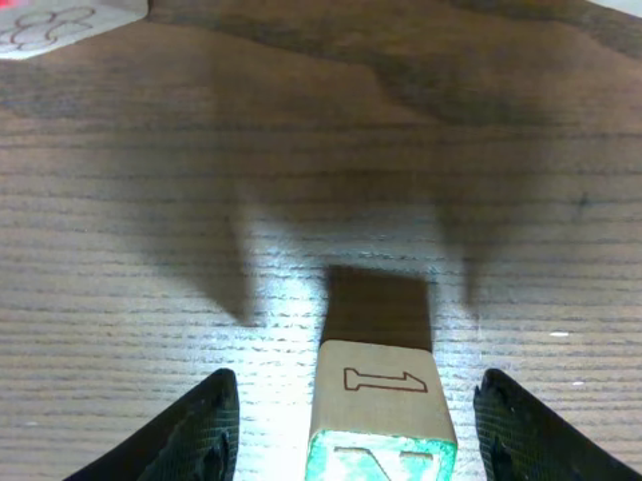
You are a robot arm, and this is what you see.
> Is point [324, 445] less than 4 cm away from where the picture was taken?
no
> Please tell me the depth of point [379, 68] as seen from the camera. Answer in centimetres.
8.8 cm
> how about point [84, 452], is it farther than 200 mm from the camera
no
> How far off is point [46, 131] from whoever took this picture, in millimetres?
97 mm
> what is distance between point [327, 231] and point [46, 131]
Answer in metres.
0.064 m
